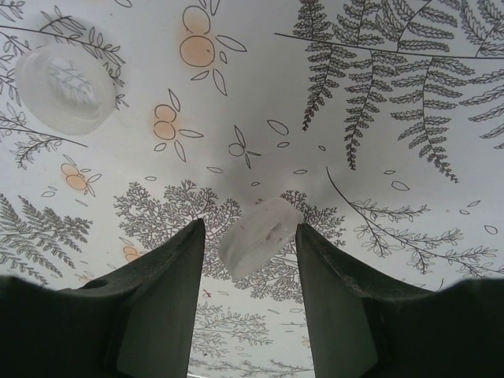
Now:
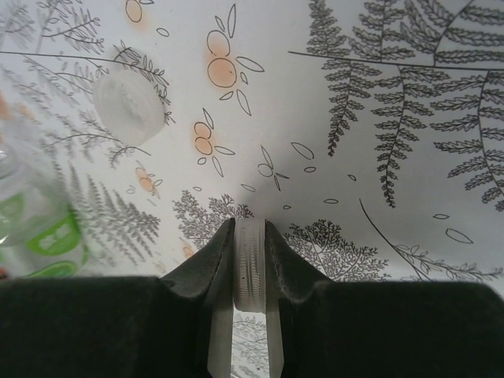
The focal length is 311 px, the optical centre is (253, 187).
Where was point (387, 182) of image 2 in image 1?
[351, 149]
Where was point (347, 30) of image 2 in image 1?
[332, 17]
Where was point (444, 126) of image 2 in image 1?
[399, 99]
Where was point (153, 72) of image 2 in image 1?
[104, 47]
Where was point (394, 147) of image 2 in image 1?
[360, 119]
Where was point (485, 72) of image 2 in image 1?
[430, 58]
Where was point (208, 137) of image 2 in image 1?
[171, 120]
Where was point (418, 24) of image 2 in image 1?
[389, 17]
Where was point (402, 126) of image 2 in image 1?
[368, 100]
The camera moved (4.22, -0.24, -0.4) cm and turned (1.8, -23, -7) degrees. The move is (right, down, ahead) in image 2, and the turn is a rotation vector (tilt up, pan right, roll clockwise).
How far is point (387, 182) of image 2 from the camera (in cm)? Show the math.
Same point in image 1: (351, 149)
Lens distortion: small
With the camera's turn undone = (351, 149) rotated by (-1.8, 23, 7) degrees = (522, 175)
Disparity in x = 522 - 387 = 135 px
Pixels from centre = 522 - 253 = 269 px
Depth = (focal length * move right - pixels from centre * move ahead) / disparity = (311 * 4.22 - 269 * (-0.4)) / 135 = (1312.42 - (-107.6)) / 135 = 1420.02 / 135 = 10.5 cm
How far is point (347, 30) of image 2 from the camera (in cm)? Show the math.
Same point in image 1: (332, 17)
Lens distortion: small
With the camera's turn undone = (332, 17) rotated by (-1.8, 23, 7) degrees = (513, 14)
Disparity in x = 513 - 347 = 166 px
Pixels from centre = 513 - 253 = 260 px
Depth = (focal length * move right - pixels from centre * move ahead) / disparity = (311 * 4.22 - 260 * (-0.4)) / 166 = (1312.42 - (-104)) / 166 = 1416.42 / 166 = 8.5 cm
